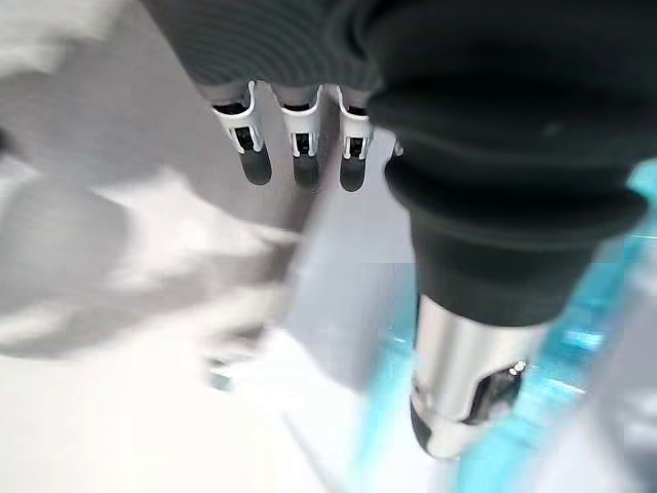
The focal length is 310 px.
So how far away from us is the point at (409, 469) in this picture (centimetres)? 28.8 centimetres, roughly.
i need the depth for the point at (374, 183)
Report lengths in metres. Approximately 0.429 metres.
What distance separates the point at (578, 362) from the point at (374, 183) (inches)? roughly 11.8 inches
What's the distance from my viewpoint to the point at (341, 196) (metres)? It's roughly 0.485 metres from the lens.
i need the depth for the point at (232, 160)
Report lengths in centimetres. Close to 55.9 centimetres.
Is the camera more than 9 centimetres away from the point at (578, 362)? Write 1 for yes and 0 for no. 1
